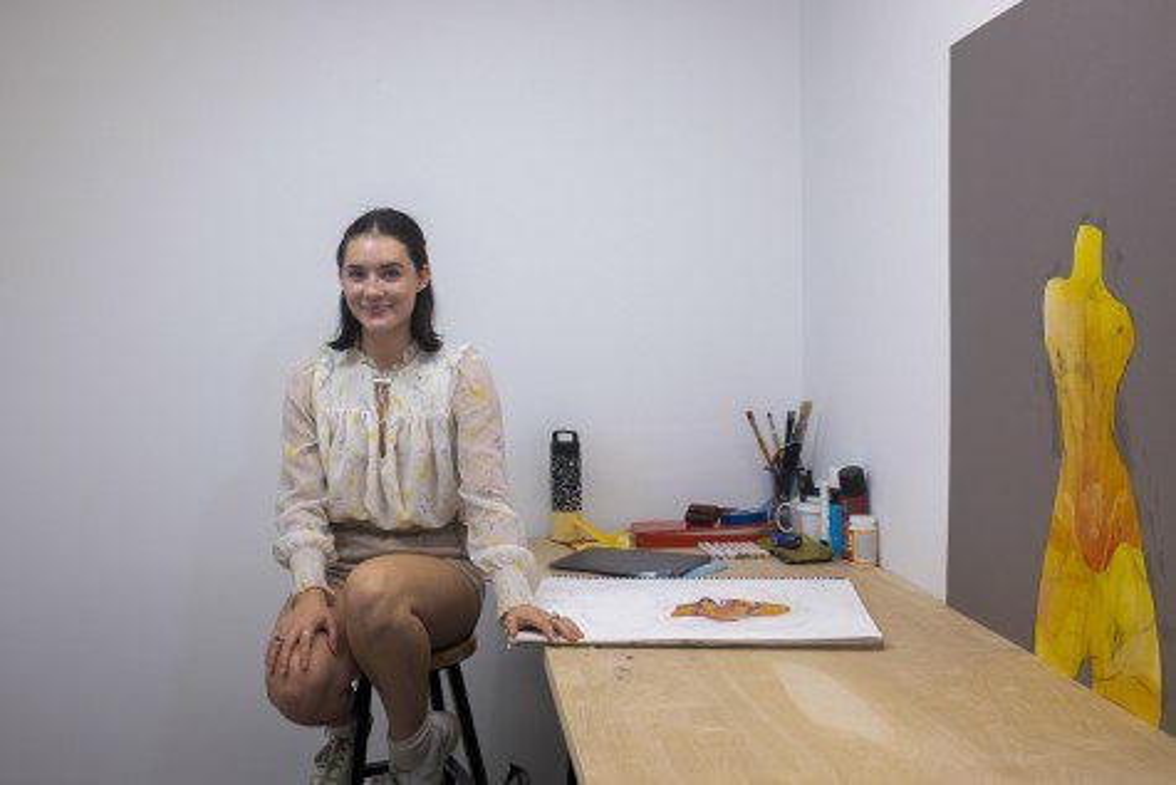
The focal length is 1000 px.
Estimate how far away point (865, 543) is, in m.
2.020
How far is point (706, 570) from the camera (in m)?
1.982
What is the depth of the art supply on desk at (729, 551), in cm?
217.6
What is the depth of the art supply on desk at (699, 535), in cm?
231.2
